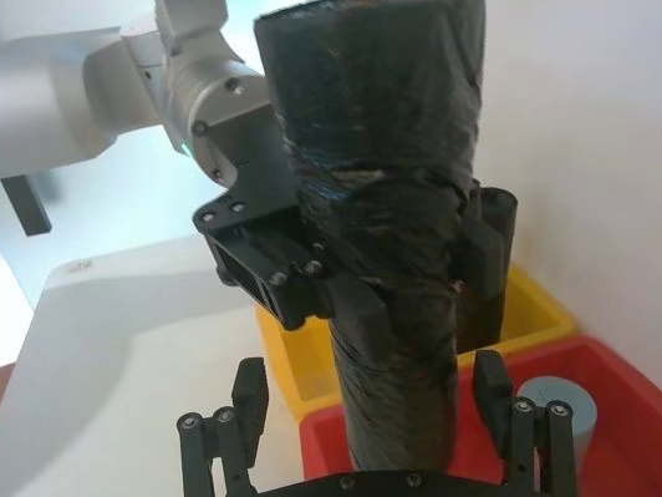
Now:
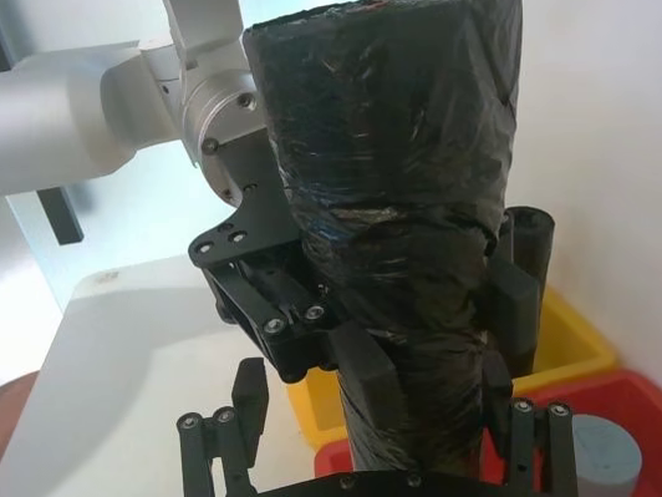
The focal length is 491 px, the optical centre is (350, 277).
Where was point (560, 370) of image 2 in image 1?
[524, 338]
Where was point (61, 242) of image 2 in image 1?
[28, 233]
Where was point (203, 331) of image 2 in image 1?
[182, 318]
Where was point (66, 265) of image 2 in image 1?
[34, 256]
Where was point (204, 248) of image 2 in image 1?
[207, 217]
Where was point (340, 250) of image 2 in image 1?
[338, 208]
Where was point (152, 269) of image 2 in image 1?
[126, 257]
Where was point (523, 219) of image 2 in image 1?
[488, 199]
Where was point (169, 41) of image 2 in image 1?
[152, 28]
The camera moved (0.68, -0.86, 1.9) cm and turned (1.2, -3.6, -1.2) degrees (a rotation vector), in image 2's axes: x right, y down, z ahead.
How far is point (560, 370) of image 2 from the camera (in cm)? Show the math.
In image 1: (524, 338)
Lens distortion: small
Corrected for the turn = (524, 338) rotated by (-1.2, 3.6, 1.2) degrees = (559, 354)
Disparity in y = 354 - 370 = -16 px
Pixels from centre = 354 - 277 = 77 px
Depth = (focal length · move down - pixels from centre · move ahead) / disparity = (491 · (-0.86) - 77 · 1.9) / (-16) = (-422.26 - 146.3) / (-16) = -568.56 / (-16) = 35.5 cm
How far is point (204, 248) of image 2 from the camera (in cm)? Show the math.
In image 1: (207, 217)
Lens distortion: small
Corrected for the turn = (207, 217) rotated by (-1.2, 3.6, 1.2) degrees = (241, 226)
Disparity in x = 241 - 204 = 37 px
Pixels from centre = 241 - 350 = -109 px
Depth = (focal length · move right - pixels from centre · move ahead) / disparity = (491 · 0.68 - (-109) · 1.9) / 37 = (333.88 - (-207.1)) / 37 = 540.98 / 37 = 14.6 cm
